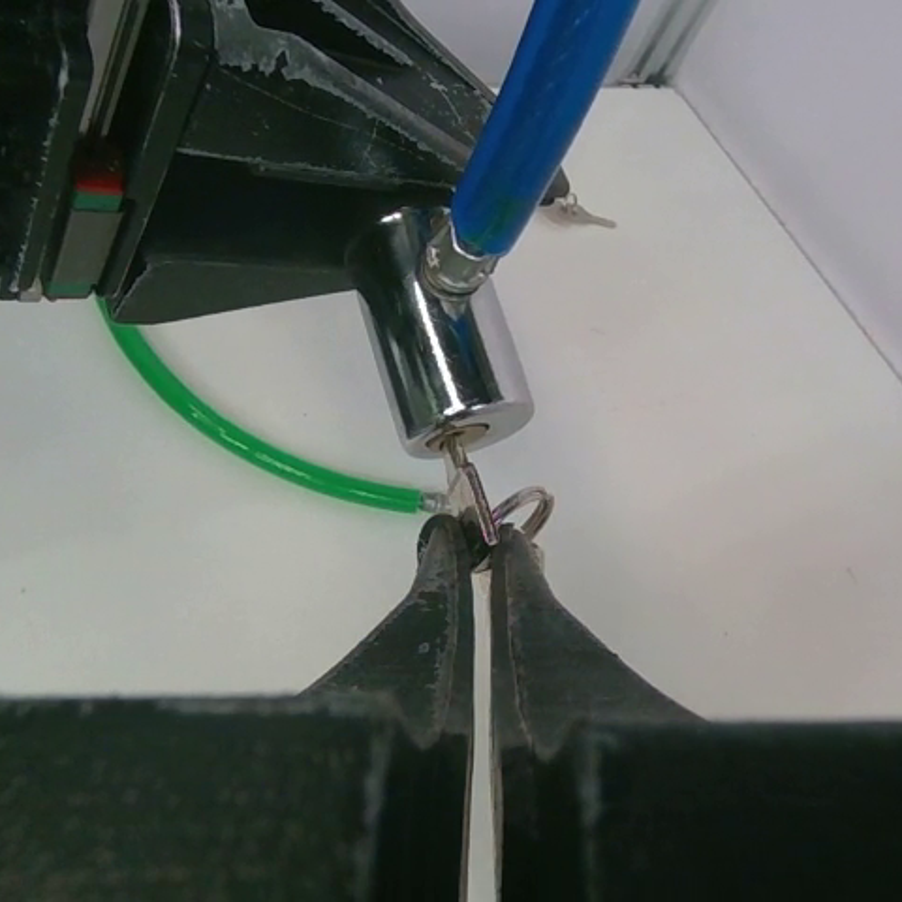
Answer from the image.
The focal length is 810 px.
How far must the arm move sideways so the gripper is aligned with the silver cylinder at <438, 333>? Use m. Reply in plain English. I'd say 0.007 m left.
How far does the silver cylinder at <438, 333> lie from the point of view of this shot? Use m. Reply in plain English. Approximately 0.134 m.
